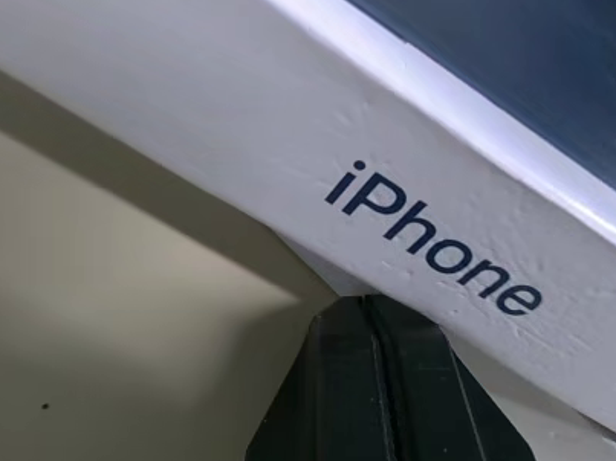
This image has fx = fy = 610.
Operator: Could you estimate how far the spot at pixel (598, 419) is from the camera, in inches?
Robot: Looks like 3.2 in.
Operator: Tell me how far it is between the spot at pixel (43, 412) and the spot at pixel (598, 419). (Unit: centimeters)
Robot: Close to 7.4 cm.
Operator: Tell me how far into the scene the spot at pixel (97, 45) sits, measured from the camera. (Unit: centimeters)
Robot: 6.1 cm from the camera.
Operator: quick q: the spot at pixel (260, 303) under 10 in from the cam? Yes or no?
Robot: Yes.
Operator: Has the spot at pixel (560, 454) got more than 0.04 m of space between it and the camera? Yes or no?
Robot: Yes.
